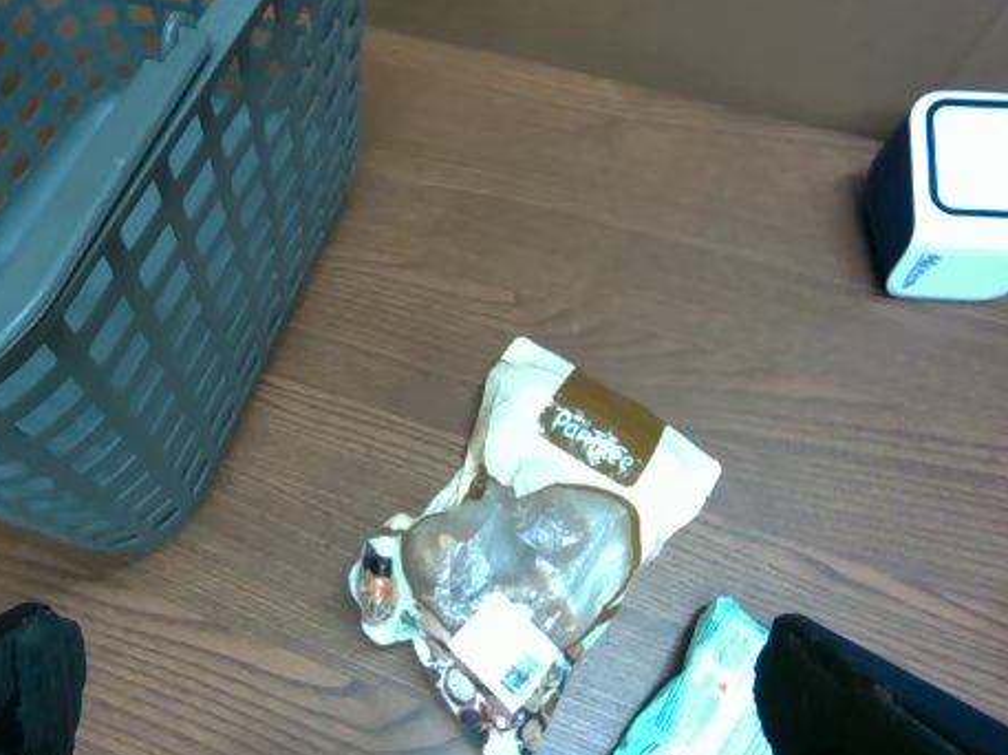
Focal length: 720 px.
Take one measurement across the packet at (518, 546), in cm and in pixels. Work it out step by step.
Physical size: about 20.8 cm
Edge pixels: (430, 678), (621, 396)
Apparent size = sqrt((621 - 430)^2 + (678 - 396)^2) = 341 px
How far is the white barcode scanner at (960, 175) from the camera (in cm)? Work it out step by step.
Physical size: about 13.9 cm
Edge pixels: (960, 93), (960, 299)
Apparent size = 299 - 93 = 206 px
Depth = focal length * physical size / apparent size = 720 * 13.9 / 206 = 48.6 cm
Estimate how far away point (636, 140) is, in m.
0.595
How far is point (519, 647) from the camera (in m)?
0.377
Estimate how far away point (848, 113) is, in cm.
58.8
